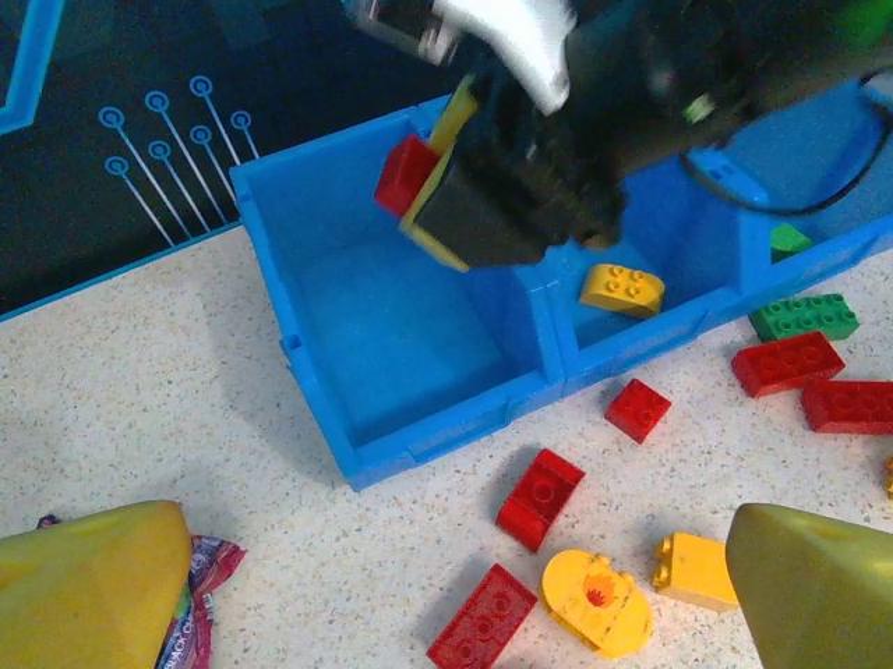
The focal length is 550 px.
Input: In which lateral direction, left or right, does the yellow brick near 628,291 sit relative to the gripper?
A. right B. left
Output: A
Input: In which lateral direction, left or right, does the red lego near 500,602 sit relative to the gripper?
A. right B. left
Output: A
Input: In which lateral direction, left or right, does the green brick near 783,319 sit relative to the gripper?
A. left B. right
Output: B
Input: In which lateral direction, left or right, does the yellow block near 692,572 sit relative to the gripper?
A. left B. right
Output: B
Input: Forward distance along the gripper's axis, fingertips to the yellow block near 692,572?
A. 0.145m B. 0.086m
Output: A
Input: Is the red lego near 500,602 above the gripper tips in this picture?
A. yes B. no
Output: B
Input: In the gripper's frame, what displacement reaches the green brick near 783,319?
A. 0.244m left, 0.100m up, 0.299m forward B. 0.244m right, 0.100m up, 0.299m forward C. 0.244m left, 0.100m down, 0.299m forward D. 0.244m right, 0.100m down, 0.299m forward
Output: D
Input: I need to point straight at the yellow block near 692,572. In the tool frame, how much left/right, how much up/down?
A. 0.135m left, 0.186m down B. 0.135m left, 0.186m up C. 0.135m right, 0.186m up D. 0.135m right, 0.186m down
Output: D
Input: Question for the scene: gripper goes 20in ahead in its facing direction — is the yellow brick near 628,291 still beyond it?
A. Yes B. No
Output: B
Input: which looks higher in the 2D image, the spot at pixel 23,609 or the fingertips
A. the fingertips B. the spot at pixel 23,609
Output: A
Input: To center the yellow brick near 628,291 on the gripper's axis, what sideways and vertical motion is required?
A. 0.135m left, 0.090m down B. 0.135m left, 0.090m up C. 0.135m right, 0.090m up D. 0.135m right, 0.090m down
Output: D
